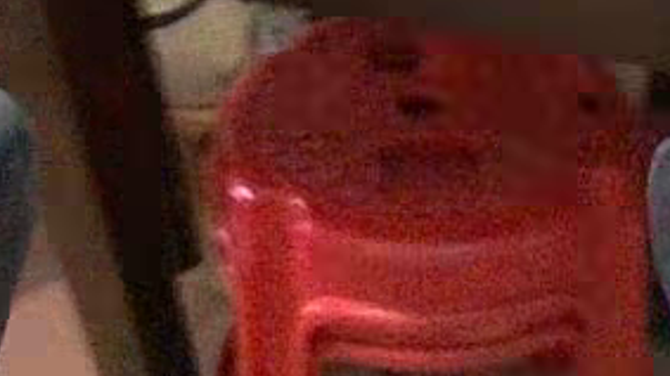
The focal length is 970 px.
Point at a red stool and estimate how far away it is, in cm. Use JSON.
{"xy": [429, 237], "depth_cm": 59.8}
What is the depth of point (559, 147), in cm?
64.1
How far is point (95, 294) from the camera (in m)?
0.765
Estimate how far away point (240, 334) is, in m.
0.701
